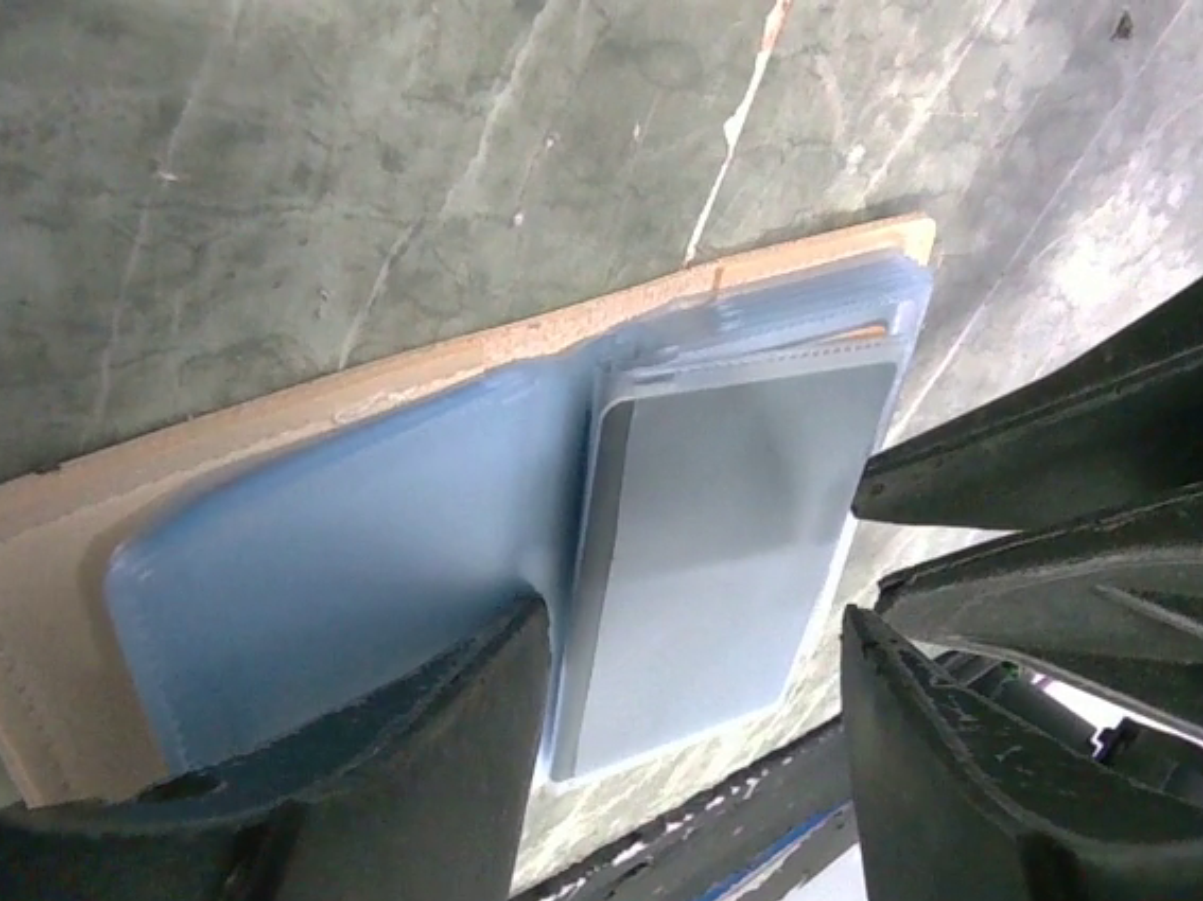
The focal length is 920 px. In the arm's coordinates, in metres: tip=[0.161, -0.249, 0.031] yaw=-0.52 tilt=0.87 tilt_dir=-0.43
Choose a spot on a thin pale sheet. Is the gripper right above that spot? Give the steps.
Thin pale sheet: at (1, 556)
Spot straight below the gripper: (660, 600)
Gap right in the image ≈ -0.067 m
Gap up in the image ≈ 0.058 m
Image right, in the arm's axes = (cos(yaw), sin(yaw)) = (cos(-0.52), sin(-0.52)) = (0.868, -0.497)
Image up, in the arm's axes = (-sin(yaw), cos(yaw)) = (0.497, 0.868)
Move = gap right · image right + gap up · image up = -0.067 · (0.868, -0.497) + 0.058 · (0.497, 0.868) = (-0.029, 0.084) m
Target = tip + move = (0.161, -0.249) + (-0.029, 0.084) = (0.132, -0.165) m
Length of the move = √((-0.029)² + 0.084²) = 0.089 m
Lined up (within 0.02 m)? 0.089 ≥ 0.02, so no
